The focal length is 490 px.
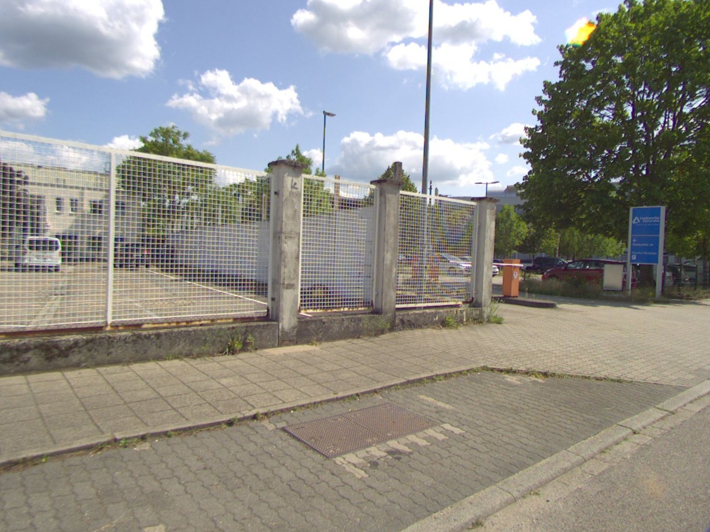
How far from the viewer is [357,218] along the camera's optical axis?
7.48m

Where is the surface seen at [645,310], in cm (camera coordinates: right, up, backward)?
(778, -116, -1306)

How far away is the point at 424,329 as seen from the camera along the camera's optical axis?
8287 mm

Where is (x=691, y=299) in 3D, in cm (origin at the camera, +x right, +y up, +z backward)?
(1268, -119, -1839)

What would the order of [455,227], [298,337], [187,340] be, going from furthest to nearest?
[455,227] → [298,337] → [187,340]

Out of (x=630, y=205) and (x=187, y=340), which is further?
(x=630, y=205)

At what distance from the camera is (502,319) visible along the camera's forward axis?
9.57 m

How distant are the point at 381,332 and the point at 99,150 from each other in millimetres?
4626

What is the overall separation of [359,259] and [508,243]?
138 feet

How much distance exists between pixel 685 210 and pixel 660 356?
57.6 feet

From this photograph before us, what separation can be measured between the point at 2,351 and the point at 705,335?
11.5m

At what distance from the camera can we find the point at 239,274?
20.5 feet

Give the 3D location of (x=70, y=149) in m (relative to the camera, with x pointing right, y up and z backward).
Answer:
(-2.88, 1.13, -4.90)

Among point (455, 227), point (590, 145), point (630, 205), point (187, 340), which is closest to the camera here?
point (187, 340)

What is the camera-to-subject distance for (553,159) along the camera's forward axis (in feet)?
70.2

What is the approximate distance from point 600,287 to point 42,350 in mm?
17867

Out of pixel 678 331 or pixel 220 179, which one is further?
pixel 678 331

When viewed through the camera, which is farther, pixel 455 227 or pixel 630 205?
pixel 630 205

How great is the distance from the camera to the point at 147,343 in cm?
537

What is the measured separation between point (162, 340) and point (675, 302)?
16.7 meters

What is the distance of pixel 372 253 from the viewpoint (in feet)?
25.3

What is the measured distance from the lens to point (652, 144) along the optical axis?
21.5m

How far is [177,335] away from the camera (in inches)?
222
